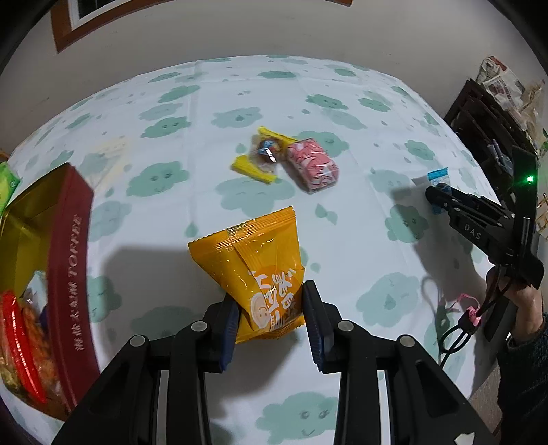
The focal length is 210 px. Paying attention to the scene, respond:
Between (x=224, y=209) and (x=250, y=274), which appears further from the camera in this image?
(x=224, y=209)

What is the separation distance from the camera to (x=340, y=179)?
205 millimetres

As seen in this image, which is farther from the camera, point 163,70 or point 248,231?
point 163,70

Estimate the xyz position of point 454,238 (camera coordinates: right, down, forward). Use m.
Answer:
(0.226, 0.006, 0.192)

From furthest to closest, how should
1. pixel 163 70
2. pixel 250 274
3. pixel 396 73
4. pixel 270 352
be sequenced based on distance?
1. pixel 396 73
2. pixel 163 70
3. pixel 270 352
4. pixel 250 274

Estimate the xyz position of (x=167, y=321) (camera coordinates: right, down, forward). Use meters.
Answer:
(-0.078, 0.066, 0.133)

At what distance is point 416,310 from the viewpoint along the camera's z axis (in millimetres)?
151

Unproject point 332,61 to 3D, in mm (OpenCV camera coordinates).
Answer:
(157, -452, 403)

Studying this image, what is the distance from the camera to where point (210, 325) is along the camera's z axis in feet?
0.25

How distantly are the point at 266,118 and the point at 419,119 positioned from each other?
1.102 feet

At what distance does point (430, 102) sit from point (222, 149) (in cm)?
187.6

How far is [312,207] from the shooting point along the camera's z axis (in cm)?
18.6

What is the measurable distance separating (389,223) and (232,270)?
6.62 inches

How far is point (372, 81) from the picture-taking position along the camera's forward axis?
14.37 inches

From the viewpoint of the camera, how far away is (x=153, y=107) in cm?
24.4

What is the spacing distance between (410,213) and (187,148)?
25.7cm

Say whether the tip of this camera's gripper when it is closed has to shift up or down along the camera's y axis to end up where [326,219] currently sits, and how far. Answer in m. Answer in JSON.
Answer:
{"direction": "up", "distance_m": 0.047}

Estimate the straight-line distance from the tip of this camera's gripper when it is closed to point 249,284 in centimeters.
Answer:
4.2

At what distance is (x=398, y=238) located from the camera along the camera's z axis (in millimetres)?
182

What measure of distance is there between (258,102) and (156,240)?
0.23 metres

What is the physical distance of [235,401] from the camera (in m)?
0.11

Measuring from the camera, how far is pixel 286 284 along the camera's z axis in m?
0.10

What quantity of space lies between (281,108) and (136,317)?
292 mm

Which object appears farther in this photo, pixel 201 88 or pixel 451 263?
pixel 201 88

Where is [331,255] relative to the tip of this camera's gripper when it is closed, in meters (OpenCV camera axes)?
(0.048, -0.016, 0.037)

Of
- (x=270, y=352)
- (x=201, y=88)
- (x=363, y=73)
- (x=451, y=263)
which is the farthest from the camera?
(x=363, y=73)

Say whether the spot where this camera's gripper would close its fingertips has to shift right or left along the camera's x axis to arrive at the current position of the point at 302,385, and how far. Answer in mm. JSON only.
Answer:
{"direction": "right", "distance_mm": 22}
